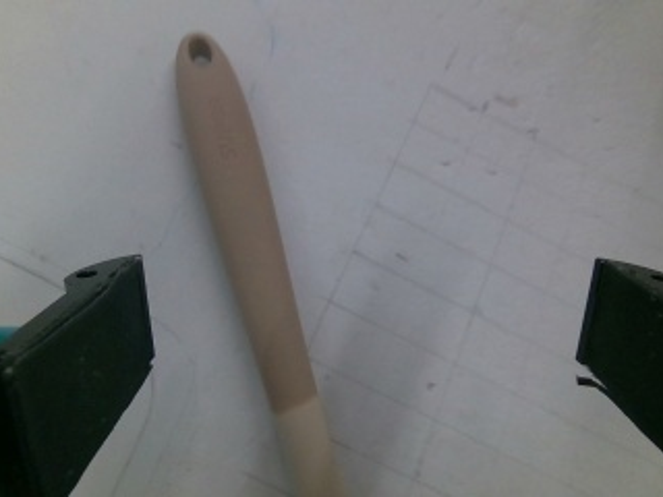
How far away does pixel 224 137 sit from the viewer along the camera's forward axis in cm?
14.0

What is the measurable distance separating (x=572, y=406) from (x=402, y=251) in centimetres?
7.8

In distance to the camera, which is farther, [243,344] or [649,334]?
[243,344]

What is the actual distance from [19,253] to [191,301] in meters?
0.054

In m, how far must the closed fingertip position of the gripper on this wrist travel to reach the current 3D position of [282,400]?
0.046

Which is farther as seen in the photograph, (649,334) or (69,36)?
(69,36)

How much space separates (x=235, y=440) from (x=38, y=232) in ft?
0.289

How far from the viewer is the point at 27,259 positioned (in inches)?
5.28

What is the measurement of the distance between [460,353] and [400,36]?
0.125m

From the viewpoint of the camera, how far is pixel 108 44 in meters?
0.157

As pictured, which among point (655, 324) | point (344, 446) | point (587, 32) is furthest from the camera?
point (587, 32)

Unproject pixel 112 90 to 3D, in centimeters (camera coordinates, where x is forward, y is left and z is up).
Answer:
(15.3, 7.6, 5.5)

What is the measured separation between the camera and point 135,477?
0.411 feet

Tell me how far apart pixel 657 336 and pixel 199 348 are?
0.114 metres

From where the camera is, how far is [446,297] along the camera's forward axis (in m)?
0.157

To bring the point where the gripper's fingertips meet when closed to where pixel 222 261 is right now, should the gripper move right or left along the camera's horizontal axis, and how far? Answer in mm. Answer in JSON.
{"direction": "left", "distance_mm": 42}

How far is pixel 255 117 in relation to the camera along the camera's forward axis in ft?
0.527

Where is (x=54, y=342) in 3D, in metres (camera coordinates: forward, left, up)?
(0.061, 0.038, -0.013)

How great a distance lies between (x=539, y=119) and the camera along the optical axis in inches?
7.22

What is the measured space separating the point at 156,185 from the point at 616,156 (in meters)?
0.179

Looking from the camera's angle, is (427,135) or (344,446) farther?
(427,135)

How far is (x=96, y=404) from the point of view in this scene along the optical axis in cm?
7.0

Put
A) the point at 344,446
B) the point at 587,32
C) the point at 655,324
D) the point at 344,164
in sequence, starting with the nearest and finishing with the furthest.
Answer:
the point at 655,324
the point at 344,446
the point at 344,164
the point at 587,32

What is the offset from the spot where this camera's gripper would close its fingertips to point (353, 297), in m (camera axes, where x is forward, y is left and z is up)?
(0.037, -0.001, -0.009)

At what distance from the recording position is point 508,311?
0.523 ft

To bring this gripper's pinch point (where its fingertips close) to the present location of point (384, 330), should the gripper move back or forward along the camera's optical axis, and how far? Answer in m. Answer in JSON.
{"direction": "forward", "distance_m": 0.036}

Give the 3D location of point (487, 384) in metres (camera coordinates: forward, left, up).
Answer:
(0.151, -0.052, -0.045)
